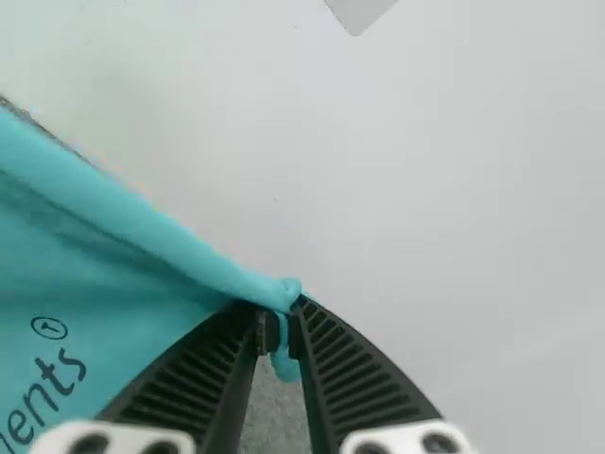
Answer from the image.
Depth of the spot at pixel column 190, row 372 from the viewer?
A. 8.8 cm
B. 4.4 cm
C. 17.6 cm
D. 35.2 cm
A
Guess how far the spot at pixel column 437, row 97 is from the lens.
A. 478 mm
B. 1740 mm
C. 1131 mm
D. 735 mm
A
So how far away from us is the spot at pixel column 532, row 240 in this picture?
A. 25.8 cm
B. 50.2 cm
B
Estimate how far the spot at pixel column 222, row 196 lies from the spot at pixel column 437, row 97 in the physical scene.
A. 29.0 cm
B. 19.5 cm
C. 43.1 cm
A
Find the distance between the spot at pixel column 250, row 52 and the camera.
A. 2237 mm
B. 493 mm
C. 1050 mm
B
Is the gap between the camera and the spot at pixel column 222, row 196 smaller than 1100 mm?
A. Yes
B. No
A
